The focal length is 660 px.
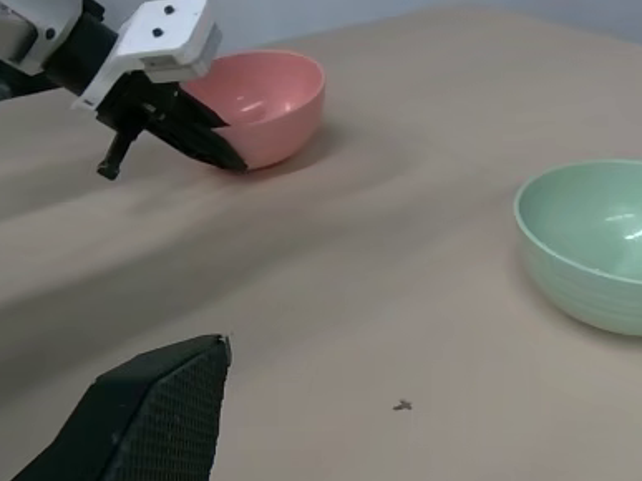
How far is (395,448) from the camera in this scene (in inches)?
10.76

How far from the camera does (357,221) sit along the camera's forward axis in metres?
0.437

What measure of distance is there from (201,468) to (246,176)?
0.419 m

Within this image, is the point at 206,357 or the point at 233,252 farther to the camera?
the point at 233,252

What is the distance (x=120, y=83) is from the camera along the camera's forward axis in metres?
0.412

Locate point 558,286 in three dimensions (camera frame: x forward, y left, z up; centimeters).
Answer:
(31.3, -11.7, -2.2)

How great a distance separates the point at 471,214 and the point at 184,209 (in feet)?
0.644

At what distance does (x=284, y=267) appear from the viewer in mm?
397

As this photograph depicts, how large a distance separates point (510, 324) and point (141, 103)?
0.262 meters

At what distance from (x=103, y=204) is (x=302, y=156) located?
0.150 metres

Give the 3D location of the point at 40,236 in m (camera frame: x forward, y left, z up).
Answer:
(0.449, 0.183, 0.002)

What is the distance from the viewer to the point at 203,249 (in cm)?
42.1

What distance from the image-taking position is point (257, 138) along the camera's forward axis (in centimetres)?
46.7

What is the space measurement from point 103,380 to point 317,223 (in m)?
0.361

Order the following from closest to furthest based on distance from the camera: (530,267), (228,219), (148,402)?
(148,402)
(530,267)
(228,219)

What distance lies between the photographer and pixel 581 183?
1.222ft

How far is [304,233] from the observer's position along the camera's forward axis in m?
0.429

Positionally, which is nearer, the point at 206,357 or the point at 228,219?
the point at 206,357

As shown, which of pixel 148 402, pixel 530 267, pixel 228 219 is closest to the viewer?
pixel 148 402

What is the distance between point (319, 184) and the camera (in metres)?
0.483

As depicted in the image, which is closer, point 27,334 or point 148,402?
point 148,402

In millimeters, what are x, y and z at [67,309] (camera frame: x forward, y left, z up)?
(381, 142, -39)

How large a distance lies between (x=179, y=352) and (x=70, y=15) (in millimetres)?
357
